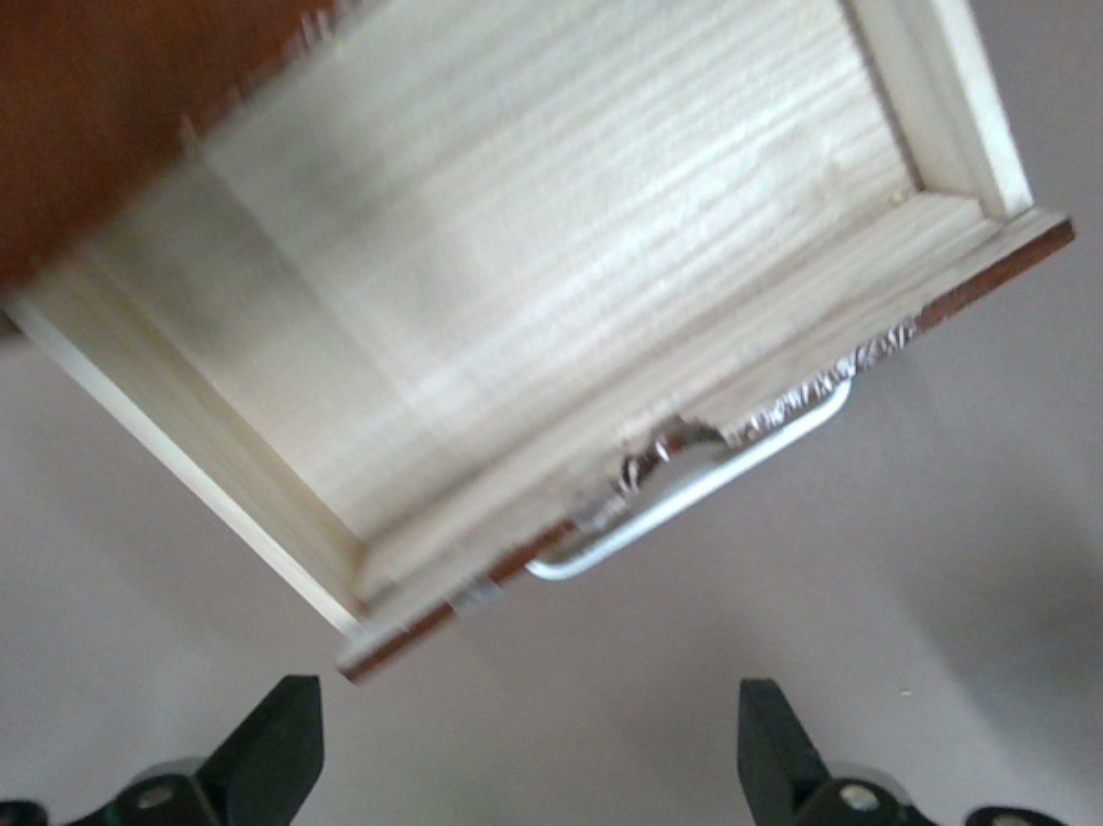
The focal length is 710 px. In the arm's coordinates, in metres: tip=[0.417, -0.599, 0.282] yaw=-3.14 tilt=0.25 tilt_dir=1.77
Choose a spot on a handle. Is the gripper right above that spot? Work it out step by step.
Handle: at (722, 466)
Where the gripper would land: (532, 479)
Offset right in the picture ≈ 0.078 m
Offset up in the picture ≈ 0.008 m
Picture right, in the arm's axes = (cos(yaw), sin(yaw)) = (cos(-3.14), sin(-3.14)) = (-1.000, -0.002)
Picture up, in the arm's axes = (-sin(yaw), cos(yaw)) = (0.002, -1.000)
Move = offset right * picture right + offset up * picture up = 0.078 * (-1.000, -0.002) + 0.008 * (0.002, -1.000) = (-0.078, -0.008) m
New position = tip + move = (0.417, -0.599) + (-0.078, -0.008) = (0.339, -0.607) m
Distance to move = sqrt((-0.078)^2 + (-0.008)^2) = 0.078 m
Lined up (within 0.02 m)? 0.078 >= 0.02, so no
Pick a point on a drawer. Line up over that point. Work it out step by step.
Drawer: at (506, 239)
Where the gripper would land: (532, 479)
Offset right in the picture ≈ -0.008 m
Offset up in the picture ≈ 0.097 m
Picture right, in the arm's axes = (cos(yaw), sin(yaw)) = (cos(-3.14), sin(-3.14)) = (-1.000, -0.002)
Picture up, in the arm's axes = (-sin(yaw), cos(yaw)) = (0.002, -1.000)
Move = offset right * picture right + offset up * picture up = -0.008 * (-1.000, -0.002) + 0.097 * (0.002, -1.000) = (0.008, -0.097) m
New position = tip + move = (0.417, -0.599) + (0.008, -0.097) = (0.425, -0.696) m
Distance to move = sqrt(0.008^2 + (-0.097)^2) = 0.097 m
Already lined up (within 0.02 m)? 0.097 >= 0.02, so no
